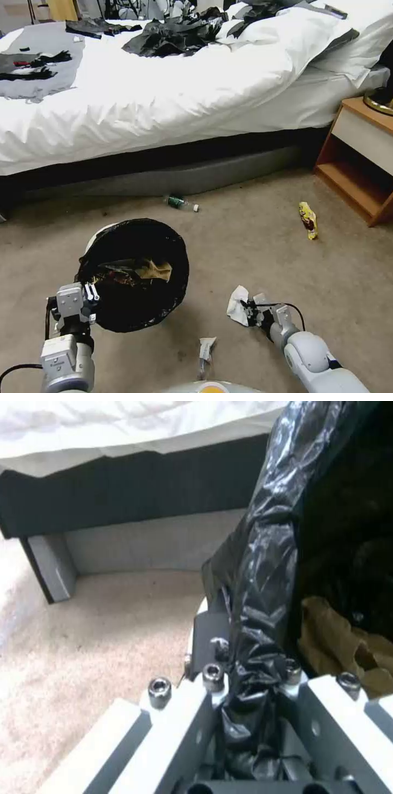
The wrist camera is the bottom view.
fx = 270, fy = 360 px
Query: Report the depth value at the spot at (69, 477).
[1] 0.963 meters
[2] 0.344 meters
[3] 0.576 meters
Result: 3
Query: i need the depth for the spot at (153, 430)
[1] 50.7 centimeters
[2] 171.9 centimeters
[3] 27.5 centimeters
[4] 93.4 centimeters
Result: 1
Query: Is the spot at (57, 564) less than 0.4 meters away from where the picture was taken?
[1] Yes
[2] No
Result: 2
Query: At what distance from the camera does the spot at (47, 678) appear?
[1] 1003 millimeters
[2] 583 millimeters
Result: 2
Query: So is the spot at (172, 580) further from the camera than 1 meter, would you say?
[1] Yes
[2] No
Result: 2
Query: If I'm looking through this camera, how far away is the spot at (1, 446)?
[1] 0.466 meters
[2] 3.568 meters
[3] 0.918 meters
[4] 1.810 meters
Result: 1
